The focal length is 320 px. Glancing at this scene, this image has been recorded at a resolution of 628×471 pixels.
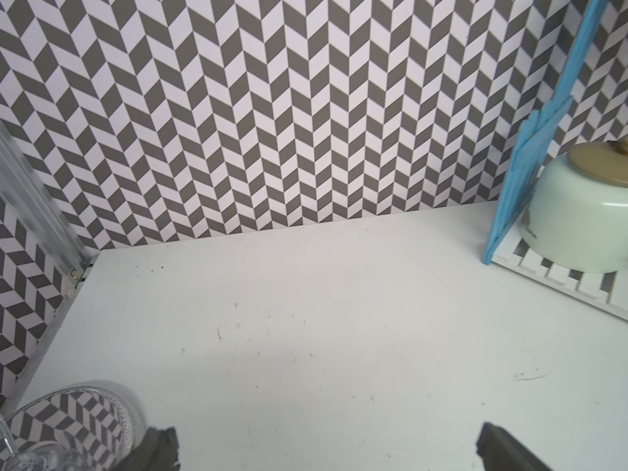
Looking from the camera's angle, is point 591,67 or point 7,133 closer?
point 7,133

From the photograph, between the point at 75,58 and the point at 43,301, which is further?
the point at 43,301

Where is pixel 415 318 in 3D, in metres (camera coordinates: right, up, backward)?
(0.122, -0.094, -0.376)

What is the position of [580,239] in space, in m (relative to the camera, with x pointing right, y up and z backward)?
(0.319, -0.004, -0.384)

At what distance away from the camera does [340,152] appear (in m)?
0.481

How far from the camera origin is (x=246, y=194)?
49.9 cm

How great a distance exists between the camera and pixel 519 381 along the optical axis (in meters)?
0.312

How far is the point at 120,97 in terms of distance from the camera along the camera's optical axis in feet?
1.310

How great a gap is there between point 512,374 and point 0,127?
0.655 metres

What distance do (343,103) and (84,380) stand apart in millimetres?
446

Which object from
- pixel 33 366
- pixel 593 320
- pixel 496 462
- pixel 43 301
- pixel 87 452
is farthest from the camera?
pixel 43 301

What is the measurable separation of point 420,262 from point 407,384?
0.178 m

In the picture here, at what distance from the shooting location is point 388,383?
31.6 cm

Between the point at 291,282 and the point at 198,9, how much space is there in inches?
12.59

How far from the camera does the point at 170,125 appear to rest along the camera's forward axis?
425mm

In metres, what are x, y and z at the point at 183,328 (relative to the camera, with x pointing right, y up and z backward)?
(-0.159, -0.109, -0.377)

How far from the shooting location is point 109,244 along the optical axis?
519 mm

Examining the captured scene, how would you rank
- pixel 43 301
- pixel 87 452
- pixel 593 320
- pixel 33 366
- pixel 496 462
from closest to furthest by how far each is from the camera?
pixel 496 462
pixel 87 452
pixel 593 320
pixel 33 366
pixel 43 301

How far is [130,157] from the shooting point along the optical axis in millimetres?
442

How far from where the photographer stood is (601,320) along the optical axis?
0.362 metres

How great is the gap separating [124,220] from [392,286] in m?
0.423

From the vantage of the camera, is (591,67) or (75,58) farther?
(591,67)

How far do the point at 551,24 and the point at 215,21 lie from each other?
16.43 inches
